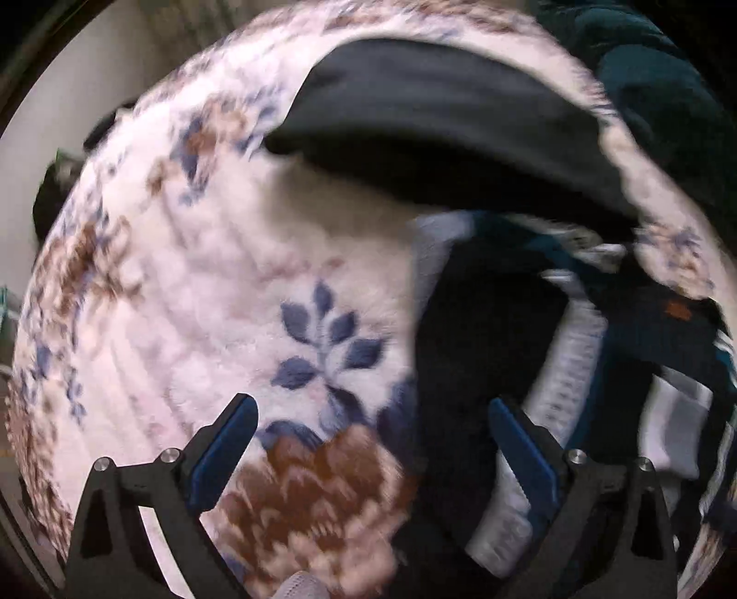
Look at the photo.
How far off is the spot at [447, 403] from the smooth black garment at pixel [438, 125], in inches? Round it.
Around 7 in
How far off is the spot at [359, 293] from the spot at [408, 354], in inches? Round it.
Around 2 in
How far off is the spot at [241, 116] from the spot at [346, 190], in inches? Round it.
Around 8 in
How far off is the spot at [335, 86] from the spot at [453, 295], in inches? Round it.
Around 8 in
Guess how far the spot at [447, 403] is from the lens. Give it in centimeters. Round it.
Around 15 cm
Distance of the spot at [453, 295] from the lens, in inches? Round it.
Around 6 in
